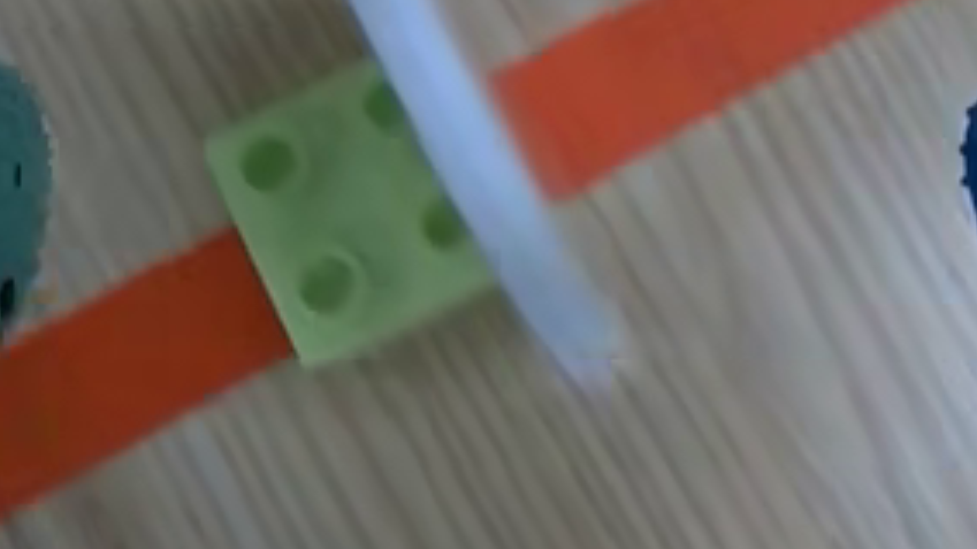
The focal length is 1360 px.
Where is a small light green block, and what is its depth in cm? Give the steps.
Position in the image: (360, 246)
Endpoints: (286, 99), (402, 330)
Size in the image = √((402 − 286)² + (330 − 99)²) = 258 px
Physical size ≈ 3.6 cm
Distance from the camera = focal length × physical size / size in the image = 1360 × 3.6 / 258 = 19.0 cm
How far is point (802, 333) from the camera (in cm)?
19.1
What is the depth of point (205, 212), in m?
0.191
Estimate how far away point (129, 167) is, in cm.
19.2
